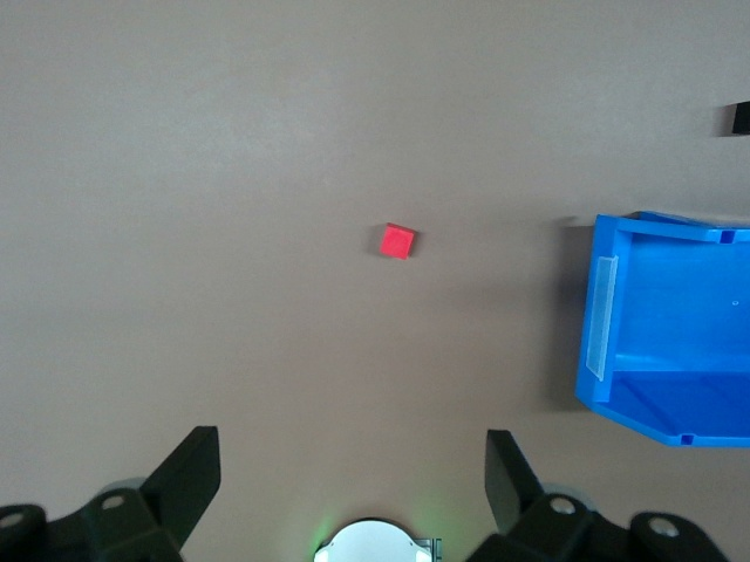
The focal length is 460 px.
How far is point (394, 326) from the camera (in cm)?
63.4
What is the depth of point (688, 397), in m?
0.568
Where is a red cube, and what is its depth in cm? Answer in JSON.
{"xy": [396, 239], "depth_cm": 59.0}
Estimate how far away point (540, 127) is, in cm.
56.3
